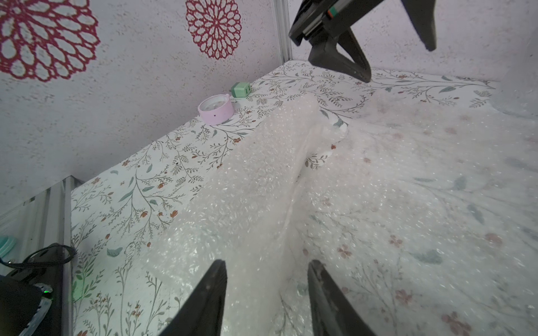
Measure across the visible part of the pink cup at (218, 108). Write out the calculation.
True size ≈ 7.9 cm
Edges: (200, 115), (231, 104)
Size in the image = √((231 - 200)² + (115 - 104)²) = 33 px
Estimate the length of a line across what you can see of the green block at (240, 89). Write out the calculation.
True size ≈ 5.8 cm
Edges: (230, 89), (251, 89)
Size in the image = 251 - 230 = 21 px
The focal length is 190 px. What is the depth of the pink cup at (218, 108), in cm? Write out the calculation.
Depth = focal length · true size / size in the image = 190 · 7.9 / 33 = 45.5 cm
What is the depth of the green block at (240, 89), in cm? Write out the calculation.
Depth = focal length · true size / size in the image = 190 · 5.8 / 21 = 52.5 cm
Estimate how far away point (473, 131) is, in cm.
28.2
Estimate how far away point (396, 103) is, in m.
0.369
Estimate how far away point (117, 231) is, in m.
0.297
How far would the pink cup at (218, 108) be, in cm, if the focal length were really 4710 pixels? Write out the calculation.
Depth = focal length · true size / size in the image = 4710 · 7.9 / 33 = 1127.5 cm
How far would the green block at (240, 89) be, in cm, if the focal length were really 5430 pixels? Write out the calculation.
Depth = focal length · true size / size in the image = 5430 · 5.8 / 21 = 1499.7 cm
